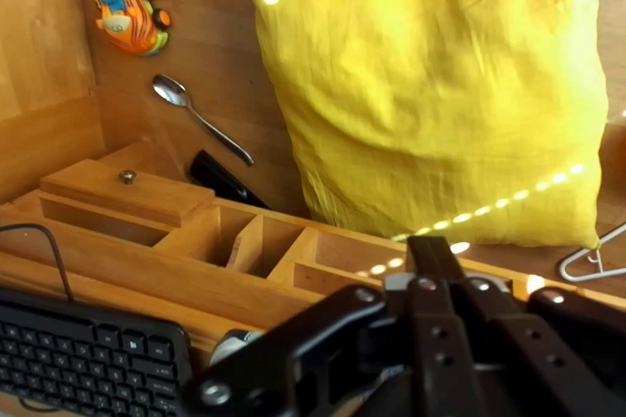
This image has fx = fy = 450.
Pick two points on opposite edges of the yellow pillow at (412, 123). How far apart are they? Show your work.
Actual size ≈ 39.8 cm
Edge pixels: (287, 123), (604, 123)
Size in pixels = 604 - 287 = 317 px
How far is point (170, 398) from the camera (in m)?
0.366
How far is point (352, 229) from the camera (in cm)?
65.9
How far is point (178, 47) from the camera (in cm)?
69.9
